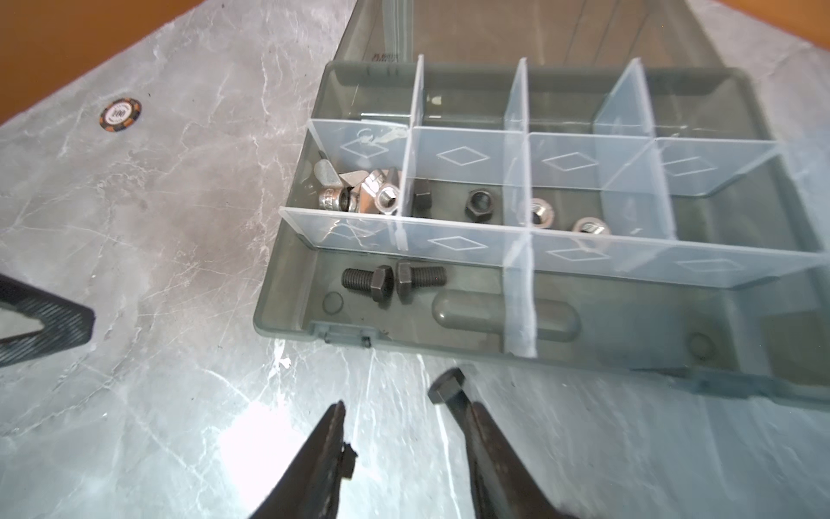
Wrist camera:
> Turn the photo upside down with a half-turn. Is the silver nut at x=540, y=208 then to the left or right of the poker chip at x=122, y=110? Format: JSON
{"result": "left"}
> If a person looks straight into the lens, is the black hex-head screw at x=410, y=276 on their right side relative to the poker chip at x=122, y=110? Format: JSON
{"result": "no"}
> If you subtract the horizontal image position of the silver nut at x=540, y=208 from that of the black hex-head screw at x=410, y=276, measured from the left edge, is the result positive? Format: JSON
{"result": "no"}
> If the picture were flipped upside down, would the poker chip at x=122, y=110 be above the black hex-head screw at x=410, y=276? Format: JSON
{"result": "no"}
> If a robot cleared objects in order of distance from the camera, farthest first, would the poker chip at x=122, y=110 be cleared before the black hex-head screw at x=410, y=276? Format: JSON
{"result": "yes"}
